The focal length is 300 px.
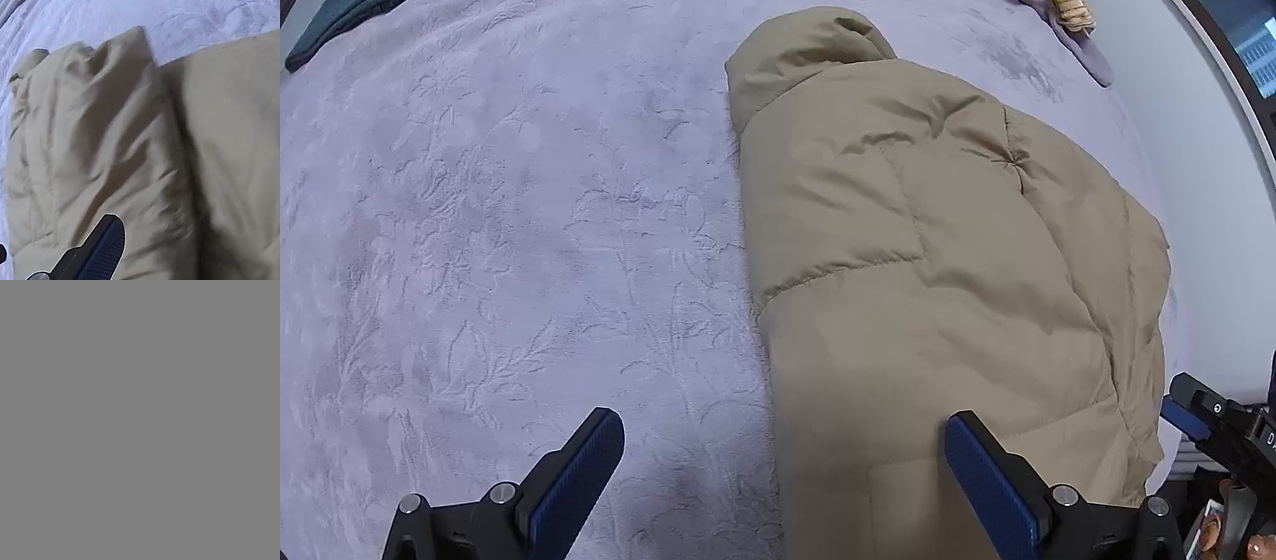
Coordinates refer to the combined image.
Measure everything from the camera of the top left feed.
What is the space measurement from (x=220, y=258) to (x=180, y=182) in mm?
49

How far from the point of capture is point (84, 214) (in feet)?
0.599

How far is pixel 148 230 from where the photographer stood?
160 millimetres

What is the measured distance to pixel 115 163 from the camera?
0.583 ft

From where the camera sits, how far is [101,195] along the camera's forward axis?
17.9 centimetres

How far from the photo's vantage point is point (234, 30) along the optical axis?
254 millimetres

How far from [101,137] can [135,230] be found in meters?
0.061

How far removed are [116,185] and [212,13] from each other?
0.204 meters

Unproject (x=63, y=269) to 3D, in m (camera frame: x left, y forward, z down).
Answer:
(0.026, 0.086, 0.040)

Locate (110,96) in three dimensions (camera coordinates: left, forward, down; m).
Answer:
(0.019, 0.188, -0.027)

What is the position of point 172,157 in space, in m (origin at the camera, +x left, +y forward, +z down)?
(-0.019, 0.172, 0.010)

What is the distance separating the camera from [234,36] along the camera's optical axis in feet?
0.827

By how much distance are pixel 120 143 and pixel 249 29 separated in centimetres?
16.2

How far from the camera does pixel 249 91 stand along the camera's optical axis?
0.158 meters

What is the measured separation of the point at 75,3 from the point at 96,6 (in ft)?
0.282

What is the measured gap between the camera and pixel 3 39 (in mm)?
746

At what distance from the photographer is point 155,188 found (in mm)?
167

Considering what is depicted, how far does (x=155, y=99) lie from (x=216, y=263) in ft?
0.346
